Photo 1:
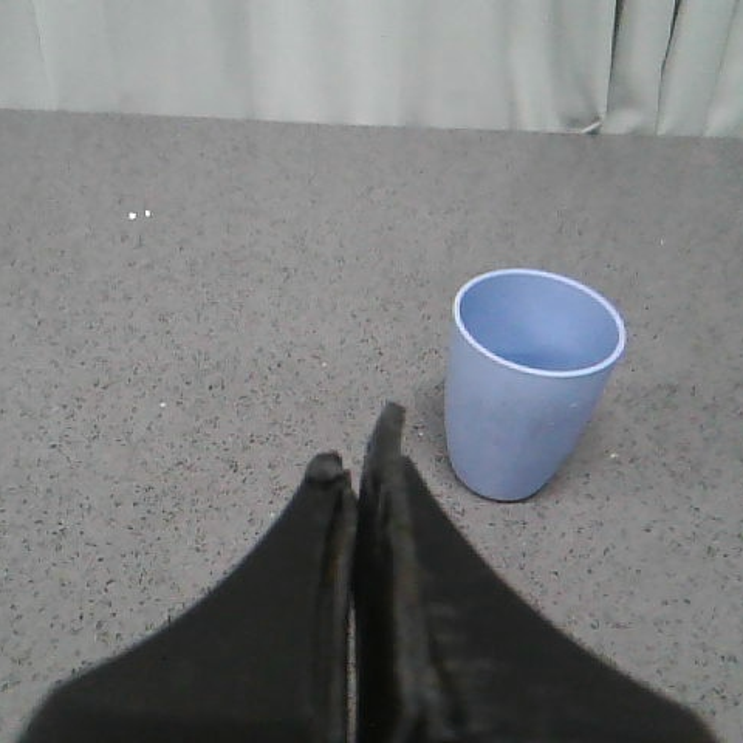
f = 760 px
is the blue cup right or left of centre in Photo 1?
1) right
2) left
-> 1
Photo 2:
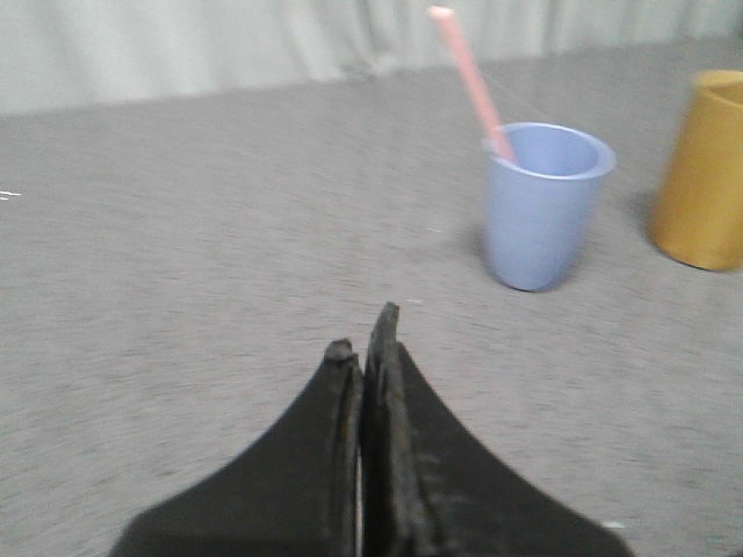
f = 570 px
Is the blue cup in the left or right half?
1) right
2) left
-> 1
